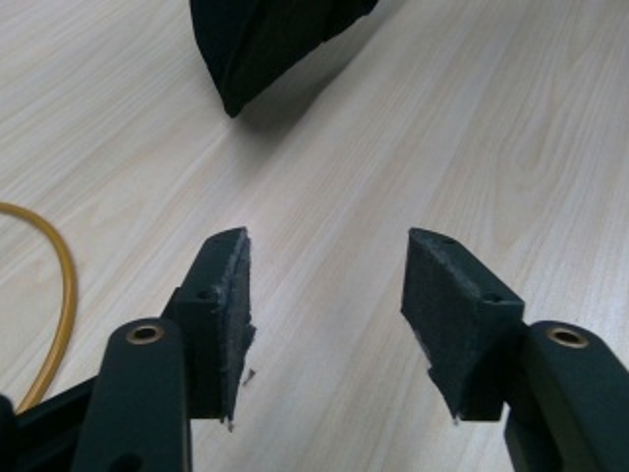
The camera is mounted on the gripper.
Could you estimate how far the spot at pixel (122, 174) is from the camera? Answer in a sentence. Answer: The spot at pixel (122, 174) sits 0.227 metres from the camera.
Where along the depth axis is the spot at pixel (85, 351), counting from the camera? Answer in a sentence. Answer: The camera sees the spot at pixel (85, 351) at a depth of 0.171 metres.
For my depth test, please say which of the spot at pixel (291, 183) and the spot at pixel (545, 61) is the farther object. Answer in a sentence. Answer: In terms of distance to the camera, between the spot at pixel (291, 183) and the spot at pixel (545, 61) the larger belongs to the spot at pixel (545, 61).
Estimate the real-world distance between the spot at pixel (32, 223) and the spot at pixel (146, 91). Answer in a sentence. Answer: From the spot at pixel (32, 223) to the spot at pixel (146, 91) it is 0.112 metres.
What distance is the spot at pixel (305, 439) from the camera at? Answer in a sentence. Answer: Judging by eye, the spot at pixel (305, 439) is 0.151 metres from the camera.
